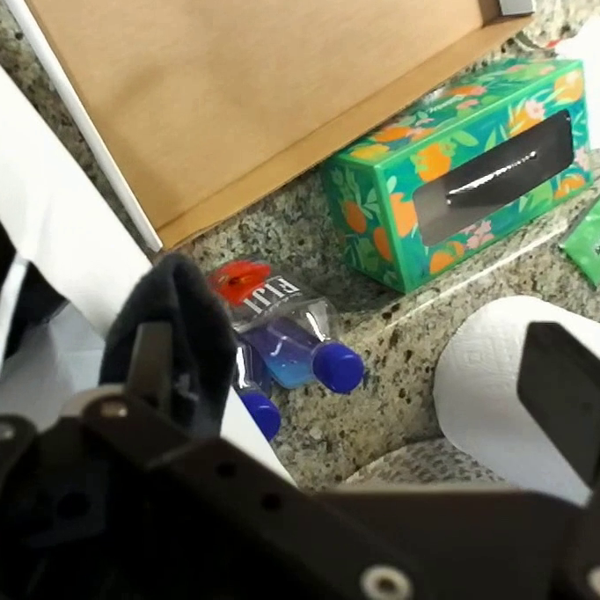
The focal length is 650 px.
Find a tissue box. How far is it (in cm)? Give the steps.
Pixel: (467, 167)
Edges: (345, 237), (583, 98)
Apparent size = √((583 − 345)² + (237 − 98)²) = 276 px
Physical size ≈ 23.7 cm
Depth = focal length × physical size / apparent size = 650 × 23.7 / 276 = 55.8 cm
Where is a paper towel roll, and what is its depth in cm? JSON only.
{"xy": [491, 427], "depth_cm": 50.9}
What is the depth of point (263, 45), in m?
0.517
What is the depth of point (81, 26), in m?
0.458
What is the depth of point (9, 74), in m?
0.448
